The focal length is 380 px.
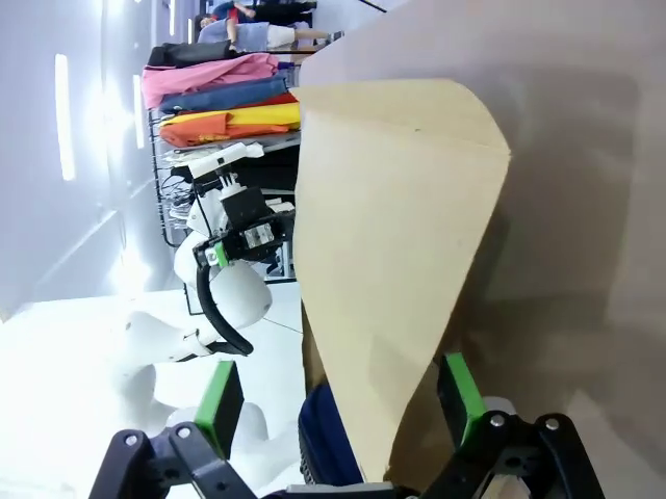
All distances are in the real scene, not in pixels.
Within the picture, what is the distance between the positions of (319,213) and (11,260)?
2496mm

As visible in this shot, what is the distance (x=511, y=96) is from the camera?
155 millimetres

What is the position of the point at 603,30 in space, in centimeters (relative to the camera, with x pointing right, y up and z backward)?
(9.7, 8.2, -9.3)

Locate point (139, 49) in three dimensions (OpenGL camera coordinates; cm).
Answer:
(-271.9, 292.1, -424.2)

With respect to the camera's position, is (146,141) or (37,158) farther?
(146,141)

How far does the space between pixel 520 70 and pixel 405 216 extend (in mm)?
91

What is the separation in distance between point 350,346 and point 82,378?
7.159 ft

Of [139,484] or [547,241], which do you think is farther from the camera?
[547,241]

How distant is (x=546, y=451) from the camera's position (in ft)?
0.263

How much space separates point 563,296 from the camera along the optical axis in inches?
5.53

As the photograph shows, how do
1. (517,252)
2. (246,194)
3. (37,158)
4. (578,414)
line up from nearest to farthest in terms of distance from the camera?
(578,414), (517,252), (246,194), (37,158)

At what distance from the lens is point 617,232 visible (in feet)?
0.356

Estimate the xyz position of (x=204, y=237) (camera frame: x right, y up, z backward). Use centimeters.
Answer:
(-17.7, 2.7, -49.7)

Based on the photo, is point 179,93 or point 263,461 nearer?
point 263,461

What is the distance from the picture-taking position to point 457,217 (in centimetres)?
11.3

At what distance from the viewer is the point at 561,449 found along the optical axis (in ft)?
0.254

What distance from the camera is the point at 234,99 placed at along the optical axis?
154.7 centimetres

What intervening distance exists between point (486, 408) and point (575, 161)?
0.099 metres

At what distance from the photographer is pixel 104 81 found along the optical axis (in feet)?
10.513

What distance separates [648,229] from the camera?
0.308 ft

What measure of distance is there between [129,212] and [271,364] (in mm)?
3421

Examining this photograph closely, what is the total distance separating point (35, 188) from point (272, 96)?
1.931 meters

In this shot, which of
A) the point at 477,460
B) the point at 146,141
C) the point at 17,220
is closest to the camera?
the point at 477,460
